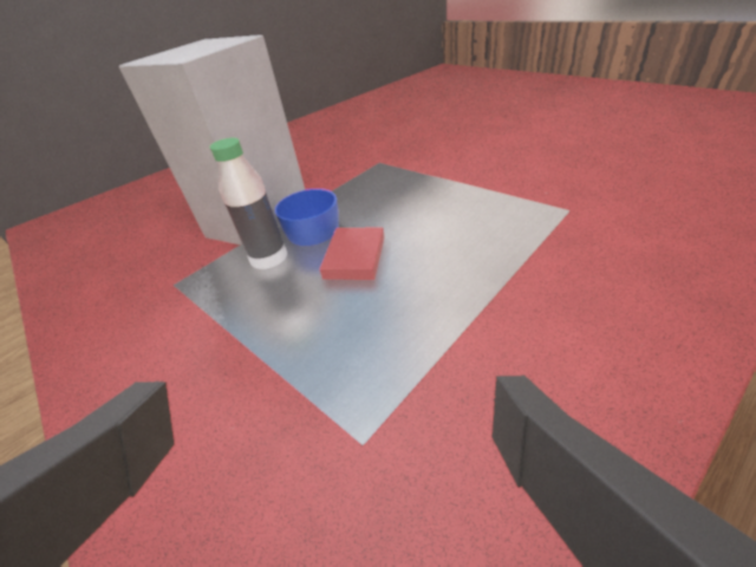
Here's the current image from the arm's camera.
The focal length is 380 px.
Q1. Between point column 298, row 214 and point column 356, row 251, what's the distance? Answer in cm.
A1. 14

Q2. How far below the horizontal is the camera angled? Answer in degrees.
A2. 41

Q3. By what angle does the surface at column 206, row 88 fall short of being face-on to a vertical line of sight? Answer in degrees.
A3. 90

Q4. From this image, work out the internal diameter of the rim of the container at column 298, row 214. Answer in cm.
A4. 8

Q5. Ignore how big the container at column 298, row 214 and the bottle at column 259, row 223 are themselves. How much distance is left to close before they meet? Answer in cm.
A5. 1

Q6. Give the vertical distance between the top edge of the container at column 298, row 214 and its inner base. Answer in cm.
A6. 4

